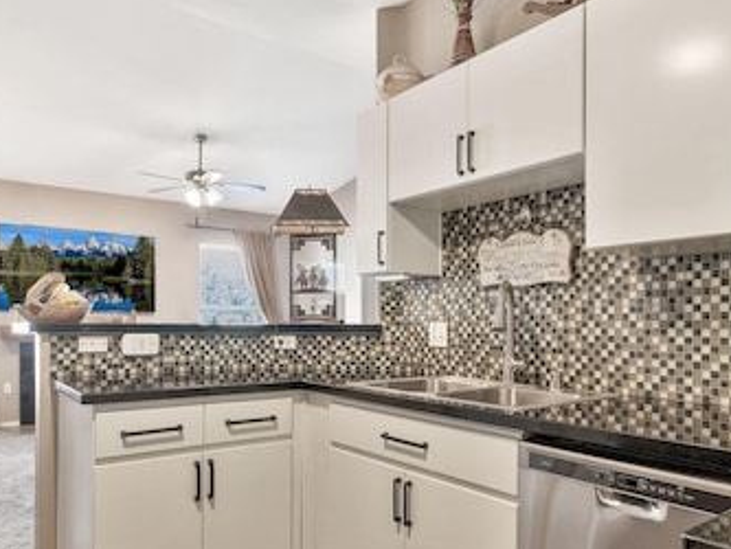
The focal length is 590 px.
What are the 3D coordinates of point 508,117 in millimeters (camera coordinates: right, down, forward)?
(477, -514, 2010)

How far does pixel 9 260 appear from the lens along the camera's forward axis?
6.44 m

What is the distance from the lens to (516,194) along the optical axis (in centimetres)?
234

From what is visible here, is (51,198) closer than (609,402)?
No

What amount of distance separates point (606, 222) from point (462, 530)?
3.25 ft

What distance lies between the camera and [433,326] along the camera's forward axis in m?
2.69

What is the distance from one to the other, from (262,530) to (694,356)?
1683 mm

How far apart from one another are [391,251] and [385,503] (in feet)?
3.48

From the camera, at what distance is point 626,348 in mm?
1939

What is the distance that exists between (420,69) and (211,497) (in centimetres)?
211

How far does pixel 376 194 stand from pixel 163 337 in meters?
1.09

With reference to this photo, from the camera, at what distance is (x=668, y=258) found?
1.87m

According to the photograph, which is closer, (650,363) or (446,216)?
(650,363)

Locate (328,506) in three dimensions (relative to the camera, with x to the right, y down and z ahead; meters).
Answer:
(-0.15, 0.93, 2.25)

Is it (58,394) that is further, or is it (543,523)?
(58,394)

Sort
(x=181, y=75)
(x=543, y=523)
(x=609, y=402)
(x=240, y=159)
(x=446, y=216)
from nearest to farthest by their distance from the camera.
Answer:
(x=543, y=523) → (x=609, y=402) → (x=446, y=216) → (x=181, y=75) → (x=240, y=159)

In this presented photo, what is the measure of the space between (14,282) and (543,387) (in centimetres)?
622

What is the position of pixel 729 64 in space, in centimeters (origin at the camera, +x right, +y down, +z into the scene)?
(88, -50, 146)

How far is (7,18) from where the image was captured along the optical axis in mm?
3700

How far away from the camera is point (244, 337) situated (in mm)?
2628

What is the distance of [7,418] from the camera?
248 inches

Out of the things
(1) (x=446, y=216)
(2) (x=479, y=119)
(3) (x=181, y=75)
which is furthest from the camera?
(3) (x=181, y=75)

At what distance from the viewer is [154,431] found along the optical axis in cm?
204
